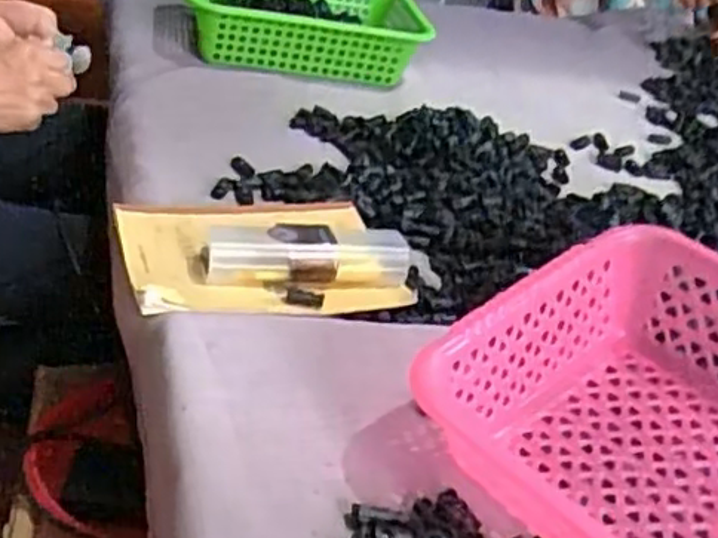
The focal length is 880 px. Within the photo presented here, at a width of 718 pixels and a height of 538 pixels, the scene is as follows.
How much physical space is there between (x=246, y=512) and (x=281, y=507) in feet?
0.06

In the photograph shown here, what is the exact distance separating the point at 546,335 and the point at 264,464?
19.1 centimetres

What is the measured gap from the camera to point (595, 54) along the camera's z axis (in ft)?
4.85

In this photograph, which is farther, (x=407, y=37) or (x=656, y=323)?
(x=407, y=37)

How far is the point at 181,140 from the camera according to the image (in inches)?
33.37

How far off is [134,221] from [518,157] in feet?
1.43

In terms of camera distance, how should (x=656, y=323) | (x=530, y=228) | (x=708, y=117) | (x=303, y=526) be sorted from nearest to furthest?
(x=303, y=526) < (x=656, y=323) < (x=530, y=228) < (x=708, y=117)

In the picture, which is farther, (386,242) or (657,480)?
(386,242)

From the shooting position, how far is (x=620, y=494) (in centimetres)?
51.7

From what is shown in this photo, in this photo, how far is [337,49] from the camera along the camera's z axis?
3.402ft

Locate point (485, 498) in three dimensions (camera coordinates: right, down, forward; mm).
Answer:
(71, 133, 523)

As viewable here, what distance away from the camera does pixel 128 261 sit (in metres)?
0.64

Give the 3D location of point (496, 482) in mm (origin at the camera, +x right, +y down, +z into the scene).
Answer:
(77, 124, 527)

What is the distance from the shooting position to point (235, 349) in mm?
567

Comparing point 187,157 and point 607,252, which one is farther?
point 187,157

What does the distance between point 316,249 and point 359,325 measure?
0.223 feet

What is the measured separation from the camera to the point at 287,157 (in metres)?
0.87

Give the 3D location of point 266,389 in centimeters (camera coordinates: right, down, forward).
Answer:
(-5.9, 7.4, 54.3)

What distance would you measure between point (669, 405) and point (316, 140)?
47.7 cm

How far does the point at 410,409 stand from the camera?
562 millimetres

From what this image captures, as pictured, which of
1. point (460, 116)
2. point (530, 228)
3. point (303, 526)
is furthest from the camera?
point (460, 116)

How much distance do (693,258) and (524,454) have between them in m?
0.16

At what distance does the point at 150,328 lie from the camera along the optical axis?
581 millimetres
